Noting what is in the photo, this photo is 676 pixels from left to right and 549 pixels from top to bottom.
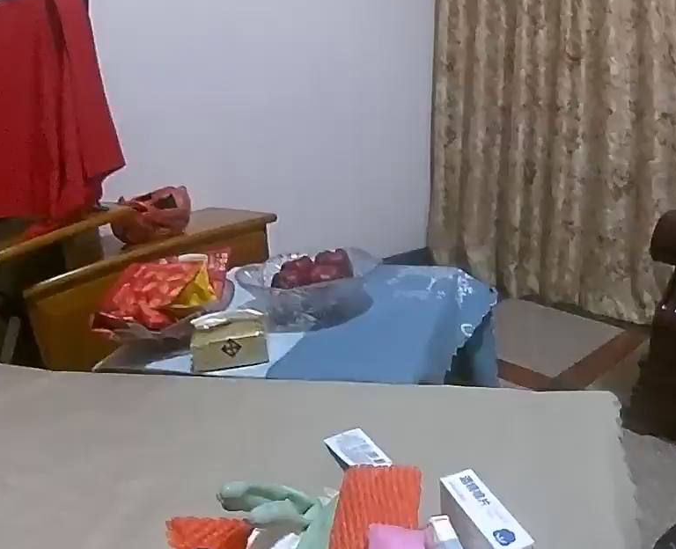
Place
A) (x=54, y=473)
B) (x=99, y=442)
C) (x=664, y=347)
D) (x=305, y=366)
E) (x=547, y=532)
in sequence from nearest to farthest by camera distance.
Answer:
(x=547, y=532) → (x=54, y=473) → (x=99, y=442) → (x=305, y=366) → (x=664, y=347)

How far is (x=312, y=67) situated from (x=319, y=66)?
0.125 feet

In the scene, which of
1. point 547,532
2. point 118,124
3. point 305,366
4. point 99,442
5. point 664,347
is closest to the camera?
point 547,532

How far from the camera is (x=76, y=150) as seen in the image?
4.350 feet

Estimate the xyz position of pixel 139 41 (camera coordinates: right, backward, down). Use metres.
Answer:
(-0.740, -1.742, -0.864)

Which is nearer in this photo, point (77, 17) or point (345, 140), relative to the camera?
point (77, 17)

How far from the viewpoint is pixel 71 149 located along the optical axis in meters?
1.314

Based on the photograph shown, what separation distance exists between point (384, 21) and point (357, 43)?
204mm

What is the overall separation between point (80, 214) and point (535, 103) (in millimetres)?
1864

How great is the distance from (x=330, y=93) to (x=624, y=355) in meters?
1.633

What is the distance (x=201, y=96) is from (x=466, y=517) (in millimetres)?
1911

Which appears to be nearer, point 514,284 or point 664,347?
point 664,347

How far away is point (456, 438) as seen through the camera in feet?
1.864

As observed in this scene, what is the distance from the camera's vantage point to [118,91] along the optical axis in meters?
1.741

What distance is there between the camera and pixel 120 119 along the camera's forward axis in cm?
176.5

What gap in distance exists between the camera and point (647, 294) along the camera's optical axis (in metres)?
1.997

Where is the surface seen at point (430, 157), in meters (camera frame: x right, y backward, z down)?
(0.460, -2.759, -0.618)

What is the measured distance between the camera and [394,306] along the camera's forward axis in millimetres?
1002

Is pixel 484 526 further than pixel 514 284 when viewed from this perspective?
No

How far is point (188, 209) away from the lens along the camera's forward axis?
64.23 inches

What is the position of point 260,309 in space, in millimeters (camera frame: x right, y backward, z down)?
(-136, -948, 58)

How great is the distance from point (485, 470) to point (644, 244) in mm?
1872

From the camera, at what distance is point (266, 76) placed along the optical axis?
2100mm
